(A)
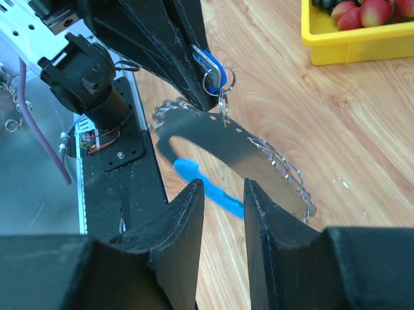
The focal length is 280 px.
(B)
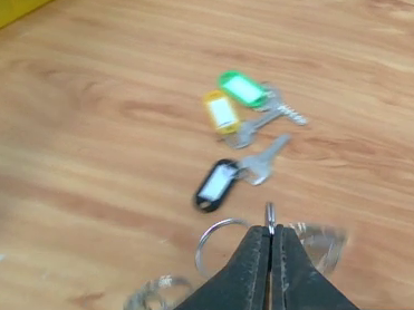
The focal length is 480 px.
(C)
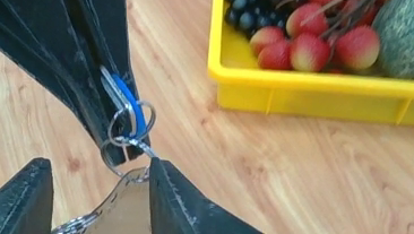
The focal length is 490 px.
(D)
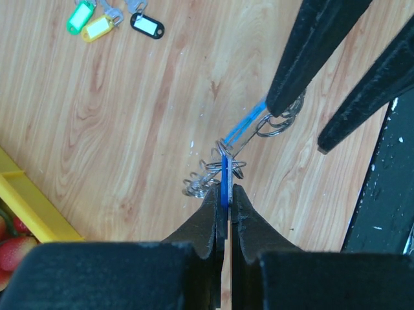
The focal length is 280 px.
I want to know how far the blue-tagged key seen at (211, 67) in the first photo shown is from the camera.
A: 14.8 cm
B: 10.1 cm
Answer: A
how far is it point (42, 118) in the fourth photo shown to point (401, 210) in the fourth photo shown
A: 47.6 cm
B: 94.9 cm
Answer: A
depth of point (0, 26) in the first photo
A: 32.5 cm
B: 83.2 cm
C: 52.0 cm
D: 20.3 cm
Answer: A
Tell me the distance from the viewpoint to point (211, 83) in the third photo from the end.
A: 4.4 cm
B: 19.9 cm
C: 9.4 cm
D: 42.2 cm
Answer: D
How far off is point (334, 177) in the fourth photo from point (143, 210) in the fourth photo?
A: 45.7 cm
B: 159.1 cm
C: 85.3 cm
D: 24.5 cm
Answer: D
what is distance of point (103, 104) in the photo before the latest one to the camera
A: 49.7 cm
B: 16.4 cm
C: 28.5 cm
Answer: B
